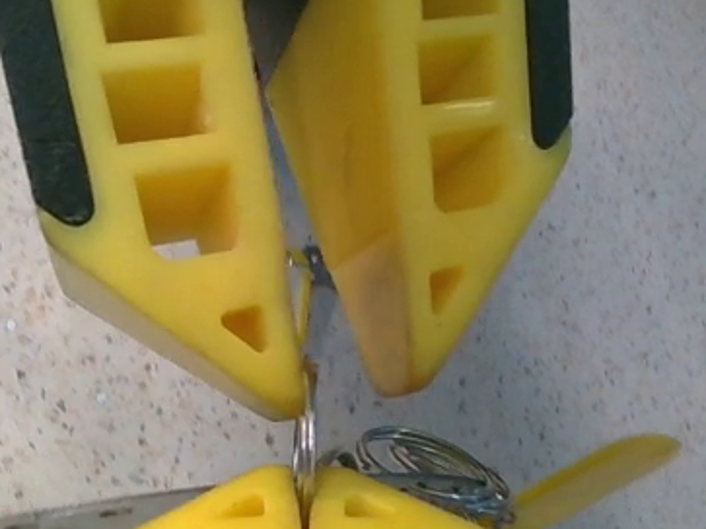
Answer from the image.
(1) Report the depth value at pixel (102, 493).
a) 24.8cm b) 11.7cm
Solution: a)
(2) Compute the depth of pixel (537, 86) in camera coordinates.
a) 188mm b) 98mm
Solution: b)
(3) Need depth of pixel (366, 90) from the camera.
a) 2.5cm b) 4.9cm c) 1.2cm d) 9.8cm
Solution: d)
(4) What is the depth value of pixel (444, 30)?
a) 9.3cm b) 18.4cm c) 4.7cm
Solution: a)
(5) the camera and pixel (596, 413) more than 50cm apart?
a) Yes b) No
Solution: b)
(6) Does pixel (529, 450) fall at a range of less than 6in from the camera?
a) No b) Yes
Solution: a)
